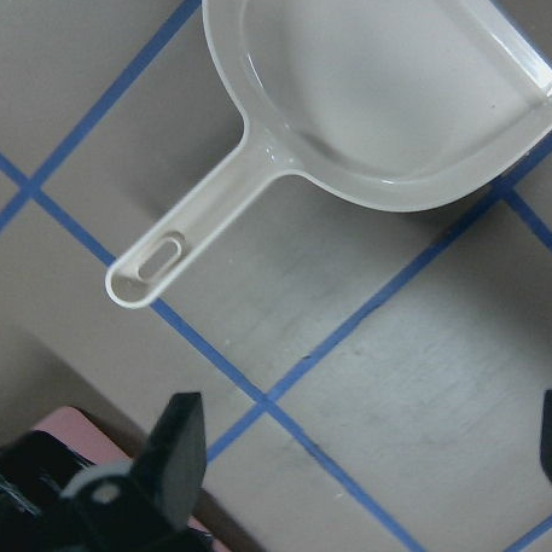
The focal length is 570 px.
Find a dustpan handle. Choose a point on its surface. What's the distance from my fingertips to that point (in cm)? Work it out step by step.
Where the fingertips would meet: pixel (373, 398), depth ≈ 15.9 cm
Dustpan handle: pixel (146, 268), depth ≈ 34.7 cm
Ahead = object depth − fingertip depth = 34.7 − 15.9 = 18.8 cm
Right of the fingertips ≈ -12.5 cm
Down from the fingertips ≈ -3.4 cm
Total distance = √(ahead² + right² + down²) = √(18.8² + (-12.5)² + (-3.4)²) = 22.8 cm
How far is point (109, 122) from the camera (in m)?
0.391
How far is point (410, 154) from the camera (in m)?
0.390
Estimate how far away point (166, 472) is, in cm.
11.0
